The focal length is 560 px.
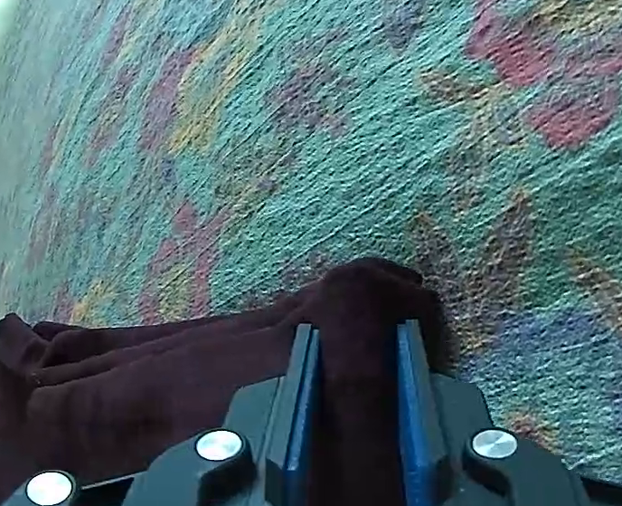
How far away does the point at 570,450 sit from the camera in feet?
0.395

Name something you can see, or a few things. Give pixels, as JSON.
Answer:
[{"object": "pants", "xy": [143, 386]}]

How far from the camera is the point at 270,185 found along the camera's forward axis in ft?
0.795

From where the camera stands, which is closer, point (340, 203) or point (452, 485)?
point (452, 485)

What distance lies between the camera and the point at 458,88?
0.569 feet

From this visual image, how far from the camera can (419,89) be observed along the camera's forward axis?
0.613ft

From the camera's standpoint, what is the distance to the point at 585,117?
13.6cm

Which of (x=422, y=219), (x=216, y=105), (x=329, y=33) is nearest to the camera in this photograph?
(x=422, y=219)

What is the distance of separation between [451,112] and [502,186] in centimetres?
3.5

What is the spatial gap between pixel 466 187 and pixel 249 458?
11.1 cm

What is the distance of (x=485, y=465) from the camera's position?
7.4 cm

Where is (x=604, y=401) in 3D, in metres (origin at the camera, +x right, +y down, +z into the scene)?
(0.069, 0.037, 0.117)

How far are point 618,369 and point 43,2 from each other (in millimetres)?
1315

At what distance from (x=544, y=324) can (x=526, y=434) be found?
0.095 feet

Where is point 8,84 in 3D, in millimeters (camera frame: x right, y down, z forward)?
(-672, -352, 1057)

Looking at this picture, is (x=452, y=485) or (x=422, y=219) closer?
(x=452, y=485)

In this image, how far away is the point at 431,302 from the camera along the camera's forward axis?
0.157 metres

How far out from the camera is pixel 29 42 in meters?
1.023
